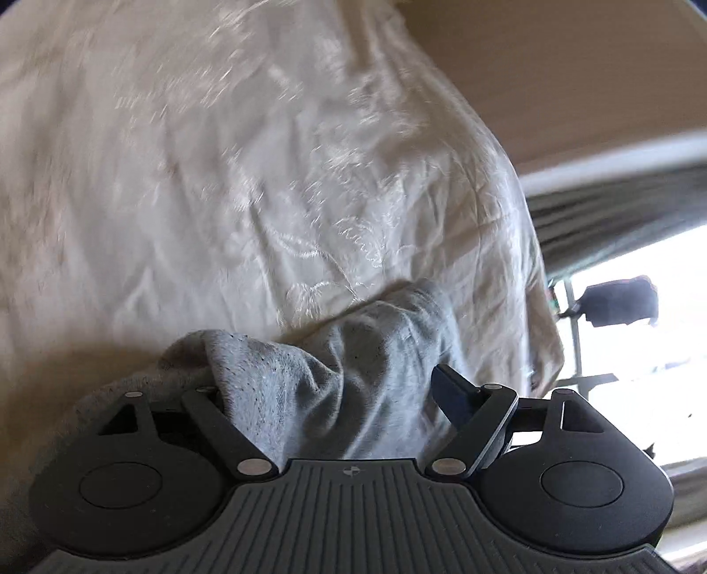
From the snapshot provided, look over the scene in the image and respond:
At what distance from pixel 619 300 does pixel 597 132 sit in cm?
66.5

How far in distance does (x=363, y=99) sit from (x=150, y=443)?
1.317ft

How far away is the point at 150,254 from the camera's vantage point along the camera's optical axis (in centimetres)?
14.6

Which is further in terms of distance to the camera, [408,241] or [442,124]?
[442,124]

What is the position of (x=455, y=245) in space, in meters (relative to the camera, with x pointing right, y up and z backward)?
(0.132, 0.069, -0.403)

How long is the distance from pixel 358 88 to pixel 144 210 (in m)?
0.31

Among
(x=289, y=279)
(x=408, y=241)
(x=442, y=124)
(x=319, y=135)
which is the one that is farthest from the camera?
(x=442, y=124)

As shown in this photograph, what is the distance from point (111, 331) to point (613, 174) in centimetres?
171.8

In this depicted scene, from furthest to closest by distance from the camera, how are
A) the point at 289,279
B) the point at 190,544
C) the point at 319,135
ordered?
the point at 319,135 → the point at 289,279 → the point at 190,544

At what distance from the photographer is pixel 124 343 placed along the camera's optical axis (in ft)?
0.43

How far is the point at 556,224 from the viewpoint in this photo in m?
1.37

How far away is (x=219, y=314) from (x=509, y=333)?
40.7 cm

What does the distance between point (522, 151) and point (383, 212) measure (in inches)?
41.48

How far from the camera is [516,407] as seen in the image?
0.09m

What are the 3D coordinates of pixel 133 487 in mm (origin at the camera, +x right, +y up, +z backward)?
(-44, -38, -48)

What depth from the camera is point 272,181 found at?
0.22 meters

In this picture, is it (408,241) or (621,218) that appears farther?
(621,218)

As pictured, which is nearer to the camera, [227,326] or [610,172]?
[227,326]

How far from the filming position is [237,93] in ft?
0.68

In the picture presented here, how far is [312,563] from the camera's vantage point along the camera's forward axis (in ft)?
0.12

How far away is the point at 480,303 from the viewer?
0.41 metres

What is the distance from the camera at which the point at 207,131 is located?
18.3 cm

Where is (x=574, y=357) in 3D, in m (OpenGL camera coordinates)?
(1.318, -0.340, -1.611)
